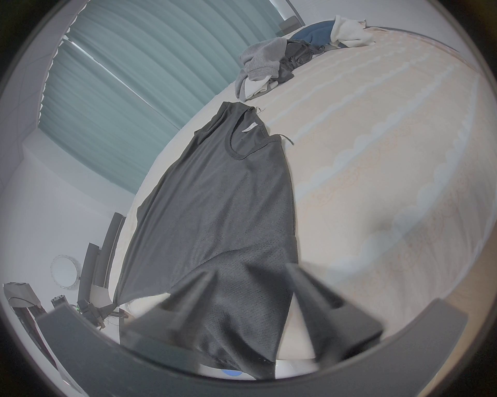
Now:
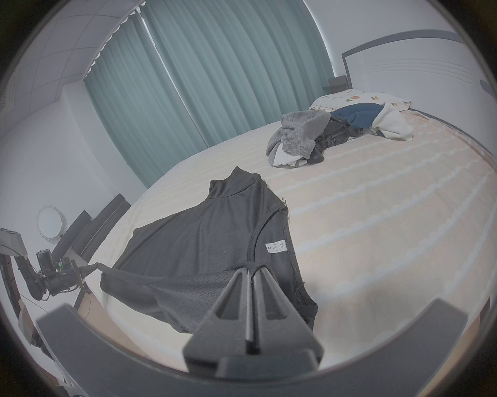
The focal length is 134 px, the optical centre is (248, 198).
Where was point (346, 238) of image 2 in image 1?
[342, 107]
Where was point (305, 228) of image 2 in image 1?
[296, 118]
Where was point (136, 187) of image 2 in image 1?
[129, 200]
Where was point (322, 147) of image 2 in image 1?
[289, 68]
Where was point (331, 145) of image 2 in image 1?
[297, 65]
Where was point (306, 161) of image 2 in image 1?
[277, 82]
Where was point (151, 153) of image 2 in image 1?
[129, 160]
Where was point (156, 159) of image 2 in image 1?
[136, 164]
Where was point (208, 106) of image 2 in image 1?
[166, 89]
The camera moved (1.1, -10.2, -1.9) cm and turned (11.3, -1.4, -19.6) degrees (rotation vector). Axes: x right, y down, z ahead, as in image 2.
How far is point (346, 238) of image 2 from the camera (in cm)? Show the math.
Match in image 1: (342, 107)
Lens distortion: too large to triangulate
Depth ≈ 16.5 cm
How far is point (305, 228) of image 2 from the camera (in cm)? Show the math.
Match in image 1: (296, 118)
Lens distortion: too large to triangulate
Depth ≈ 21.2 cm
